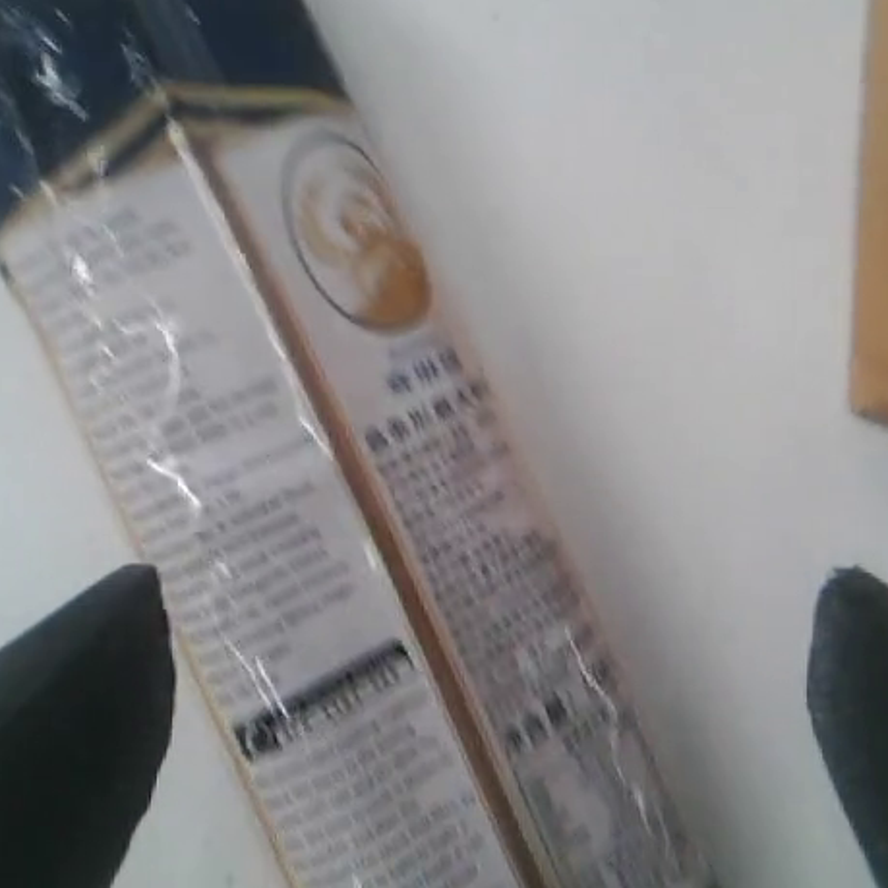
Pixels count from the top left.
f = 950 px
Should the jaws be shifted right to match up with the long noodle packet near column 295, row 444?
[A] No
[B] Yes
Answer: [A] No
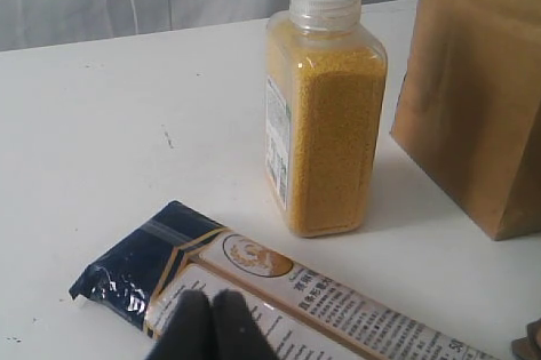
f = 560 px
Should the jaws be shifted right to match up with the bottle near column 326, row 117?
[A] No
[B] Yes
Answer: [B] Yes
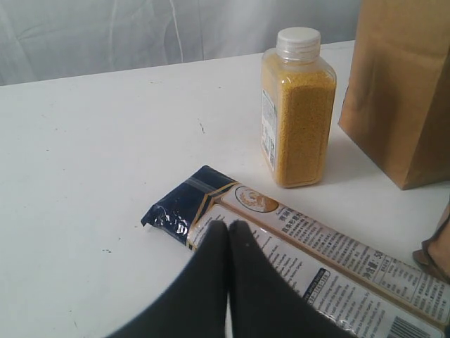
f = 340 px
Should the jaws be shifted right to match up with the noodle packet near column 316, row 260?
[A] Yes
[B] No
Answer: [A] Yes
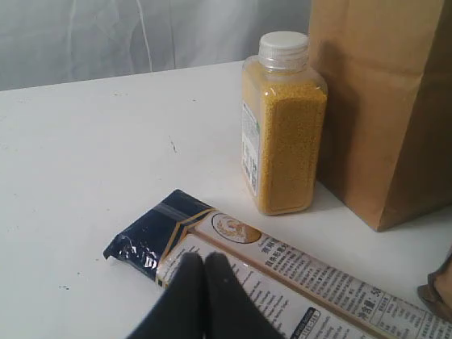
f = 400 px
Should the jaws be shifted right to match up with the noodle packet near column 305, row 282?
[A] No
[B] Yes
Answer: [B] Yes
